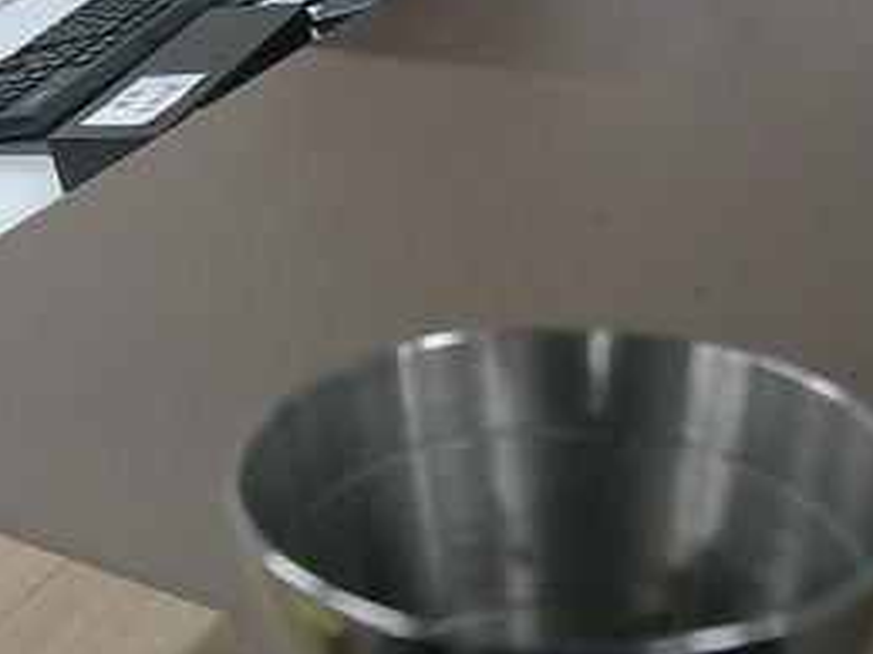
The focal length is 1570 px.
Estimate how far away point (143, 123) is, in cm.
95.8
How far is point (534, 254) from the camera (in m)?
0.639
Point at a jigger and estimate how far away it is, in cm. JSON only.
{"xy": [578, 571], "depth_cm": 12.4}
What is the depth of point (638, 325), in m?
0.572
